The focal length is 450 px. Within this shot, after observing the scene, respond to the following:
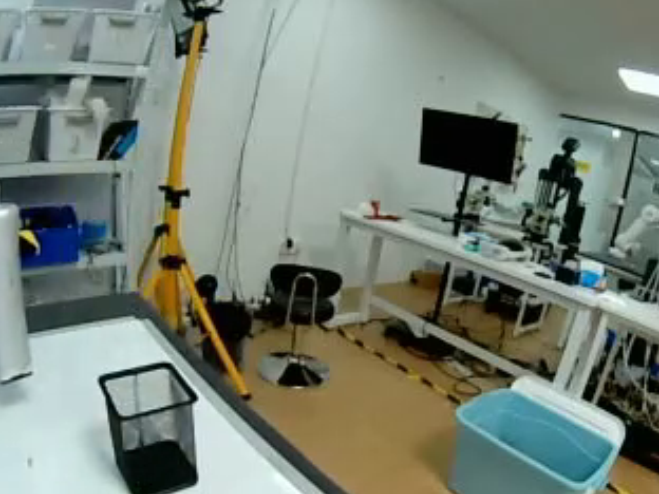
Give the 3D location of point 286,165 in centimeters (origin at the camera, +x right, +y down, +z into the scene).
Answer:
(-30.3, -55.7, 301.1)

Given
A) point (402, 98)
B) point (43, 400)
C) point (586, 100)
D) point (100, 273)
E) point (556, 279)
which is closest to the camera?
point (43, 400)

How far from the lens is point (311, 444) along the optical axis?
1.64m

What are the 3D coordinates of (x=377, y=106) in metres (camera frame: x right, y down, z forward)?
(0.339, -1.115, 3.390)

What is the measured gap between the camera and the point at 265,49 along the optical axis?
8.783 ft

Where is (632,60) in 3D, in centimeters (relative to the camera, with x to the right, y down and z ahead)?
(273.5, -195.2, 327.9)

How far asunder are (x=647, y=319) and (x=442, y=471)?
102.5 centimetres

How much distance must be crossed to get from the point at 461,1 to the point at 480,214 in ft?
6.41

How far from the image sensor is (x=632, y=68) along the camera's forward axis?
11.411 feet

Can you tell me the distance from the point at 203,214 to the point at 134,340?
214.3 cm

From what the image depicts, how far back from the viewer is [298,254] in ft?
10.69

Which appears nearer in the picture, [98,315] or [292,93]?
[98,315]

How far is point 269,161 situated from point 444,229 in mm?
1222

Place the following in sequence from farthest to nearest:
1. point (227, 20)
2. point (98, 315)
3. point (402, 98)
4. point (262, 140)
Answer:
point (402, 98)
point (262, 140)
point (227, 20)
point (98, 315)

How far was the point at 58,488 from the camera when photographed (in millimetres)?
325

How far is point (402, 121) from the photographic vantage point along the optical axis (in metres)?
3.59

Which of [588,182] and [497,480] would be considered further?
[588,182]

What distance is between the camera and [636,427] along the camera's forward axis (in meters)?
1.75

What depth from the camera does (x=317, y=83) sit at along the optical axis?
3.00 m

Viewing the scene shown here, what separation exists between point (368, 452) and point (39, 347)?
1.39 meters

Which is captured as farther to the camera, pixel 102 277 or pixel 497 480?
pixel 102 277

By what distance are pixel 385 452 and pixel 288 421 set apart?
43.8cm

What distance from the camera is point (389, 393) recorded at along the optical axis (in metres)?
2.11
